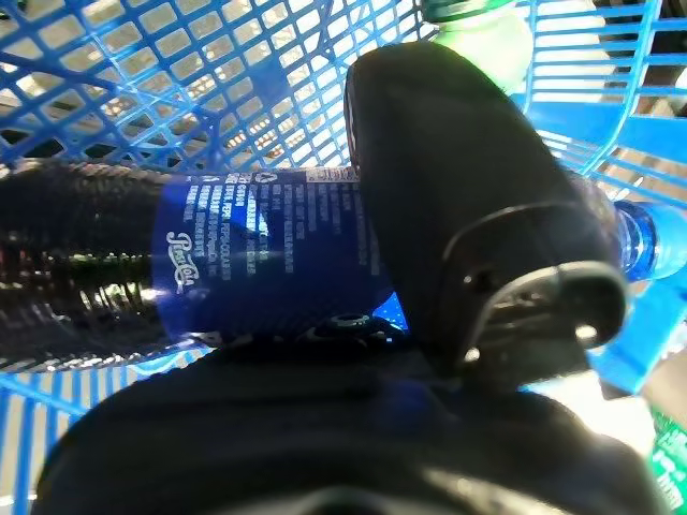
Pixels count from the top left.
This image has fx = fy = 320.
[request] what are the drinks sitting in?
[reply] a blue plastic basket
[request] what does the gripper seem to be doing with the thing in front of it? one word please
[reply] grasping
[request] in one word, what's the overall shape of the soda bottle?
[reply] cylindrical
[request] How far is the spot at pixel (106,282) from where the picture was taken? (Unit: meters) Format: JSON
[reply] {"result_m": 0.077}
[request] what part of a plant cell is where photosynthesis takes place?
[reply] the chloroplast
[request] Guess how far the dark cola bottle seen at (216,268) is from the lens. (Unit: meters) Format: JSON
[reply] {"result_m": 0.078}
